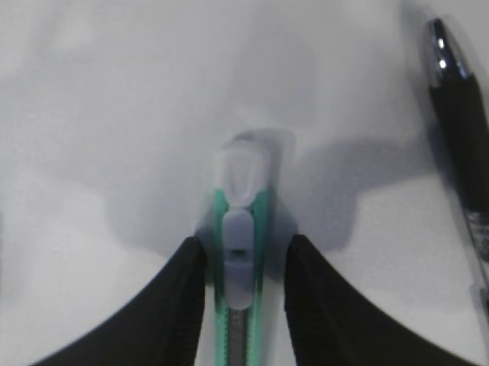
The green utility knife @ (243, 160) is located 3cm from the end effector's fingertips.
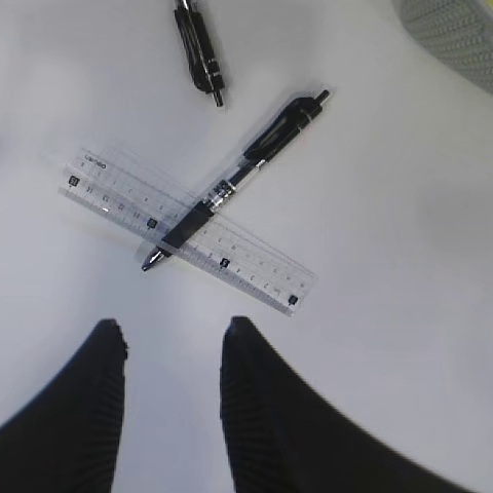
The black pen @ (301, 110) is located 20cm from the end effector's fingertips.
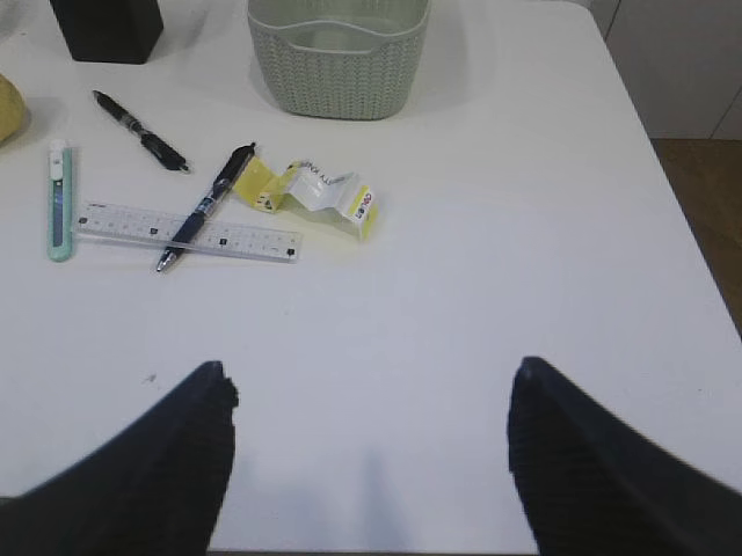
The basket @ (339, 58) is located 39cm from the end effector's fingertips.
